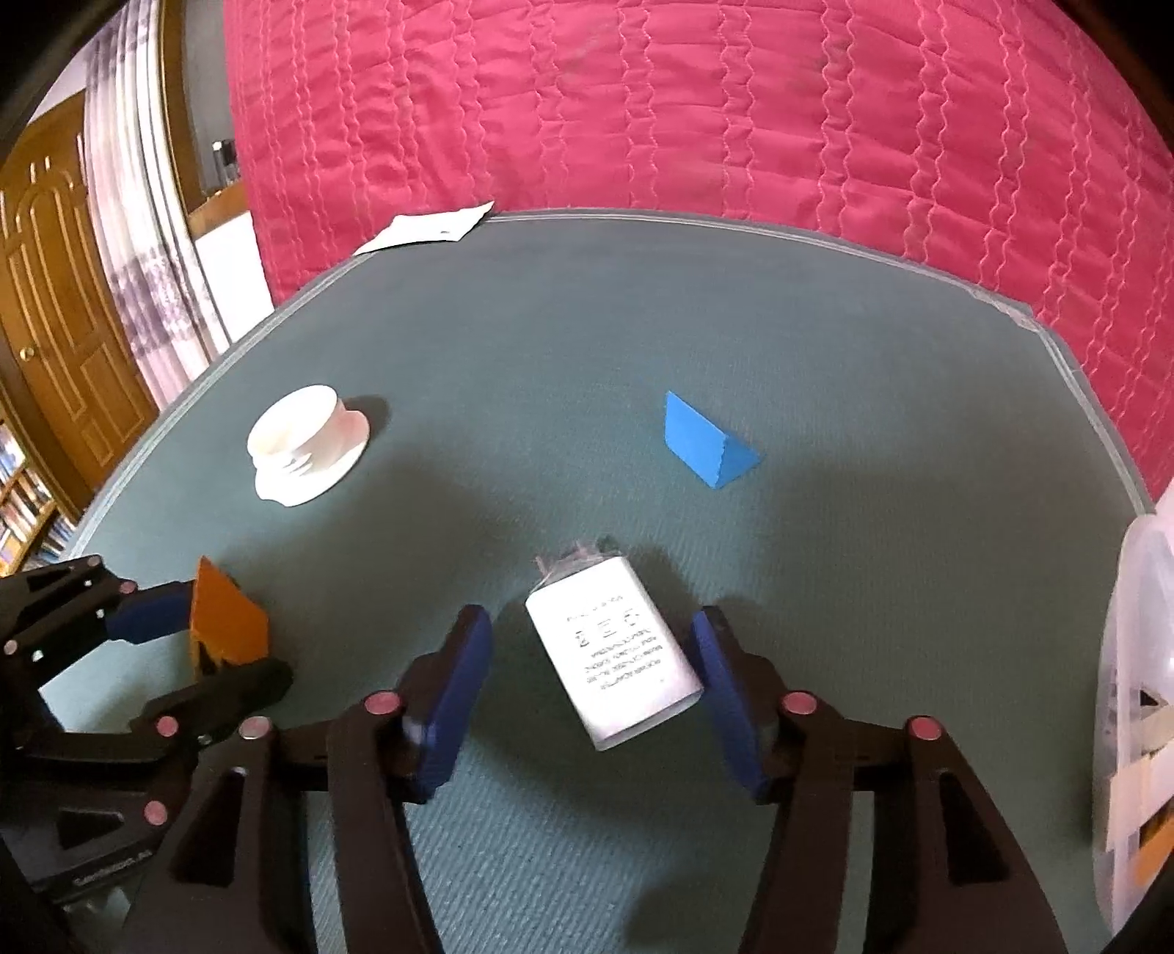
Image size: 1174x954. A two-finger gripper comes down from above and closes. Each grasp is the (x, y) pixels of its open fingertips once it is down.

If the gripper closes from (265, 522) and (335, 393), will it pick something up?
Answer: Yes

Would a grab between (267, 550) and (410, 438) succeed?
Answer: No

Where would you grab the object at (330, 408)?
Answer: [[247, 496], [372, 403]]

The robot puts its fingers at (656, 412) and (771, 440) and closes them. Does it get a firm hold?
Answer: No

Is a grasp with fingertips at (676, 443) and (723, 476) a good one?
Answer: No

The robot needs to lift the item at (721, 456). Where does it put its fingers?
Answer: [[612, 435], [799, 482]]

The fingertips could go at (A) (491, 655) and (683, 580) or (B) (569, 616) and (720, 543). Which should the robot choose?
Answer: A

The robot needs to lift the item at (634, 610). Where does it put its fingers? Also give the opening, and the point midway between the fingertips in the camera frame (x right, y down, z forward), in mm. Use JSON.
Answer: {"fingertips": [[515, 682], [682, 603]], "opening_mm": 52, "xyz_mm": [4, 40, 120]}

